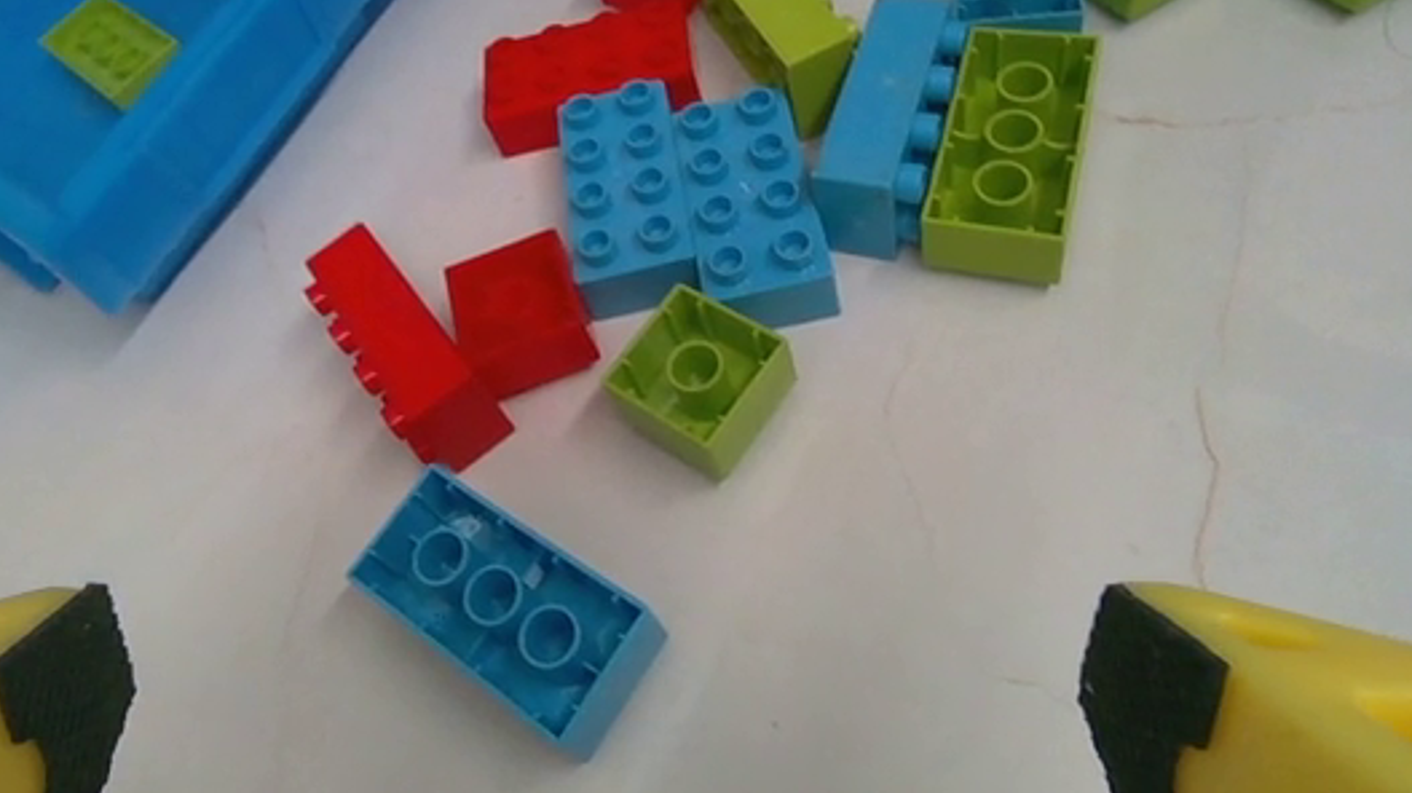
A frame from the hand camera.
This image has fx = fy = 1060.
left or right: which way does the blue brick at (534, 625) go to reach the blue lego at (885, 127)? right
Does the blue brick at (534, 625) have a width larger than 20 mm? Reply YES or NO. YES
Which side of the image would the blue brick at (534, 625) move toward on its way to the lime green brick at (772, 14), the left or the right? right
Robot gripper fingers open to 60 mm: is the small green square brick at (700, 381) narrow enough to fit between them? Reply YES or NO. YES
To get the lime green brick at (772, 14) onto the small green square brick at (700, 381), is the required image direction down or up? down
